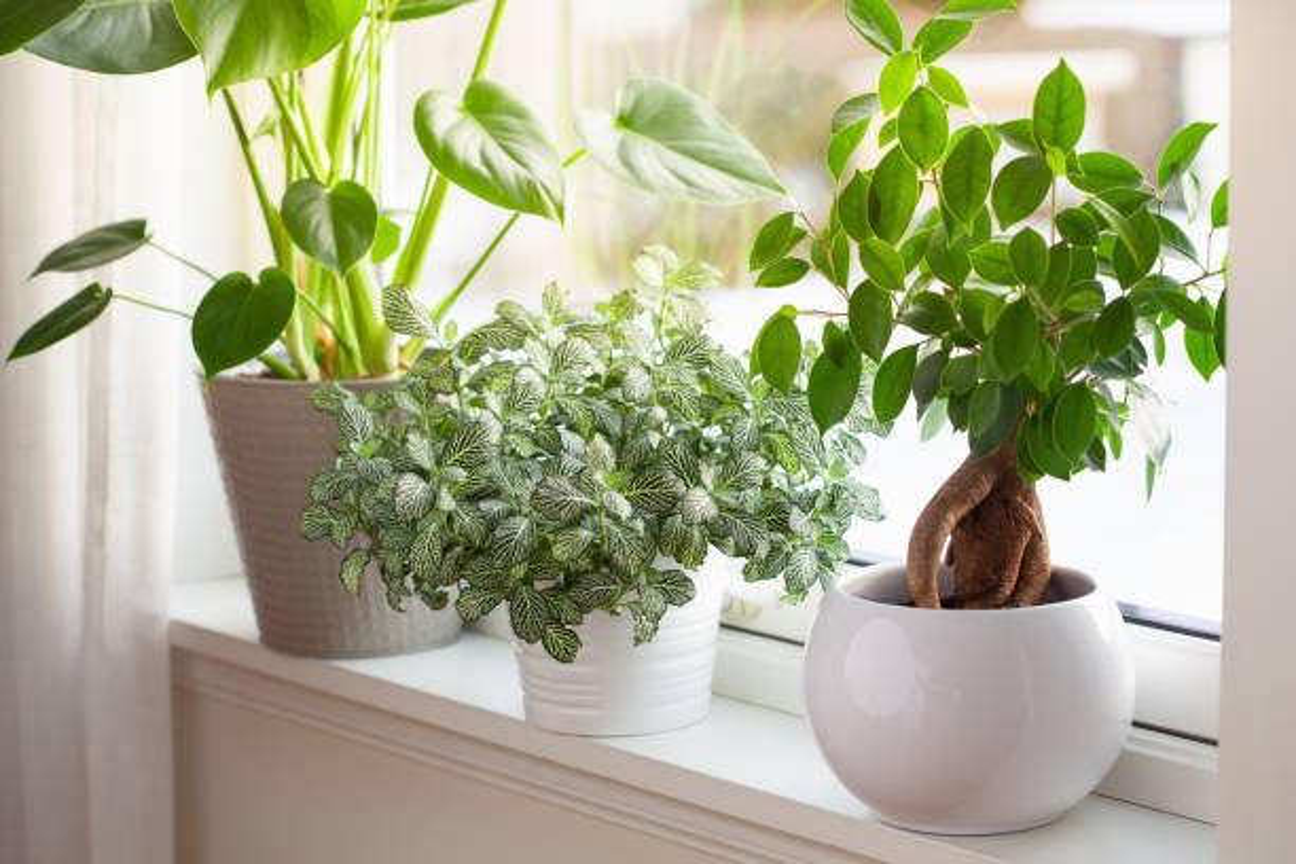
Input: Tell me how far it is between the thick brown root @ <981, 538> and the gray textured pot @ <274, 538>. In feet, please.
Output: 1.7 ft.
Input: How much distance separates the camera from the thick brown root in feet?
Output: 3.9 ft.
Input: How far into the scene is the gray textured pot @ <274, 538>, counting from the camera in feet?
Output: 4.9 ft.
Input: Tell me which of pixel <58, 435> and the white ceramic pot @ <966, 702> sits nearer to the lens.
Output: The white ceramic pot @ <966, 702>.
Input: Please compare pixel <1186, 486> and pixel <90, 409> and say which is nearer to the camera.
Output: Pixel <1186, 486>.
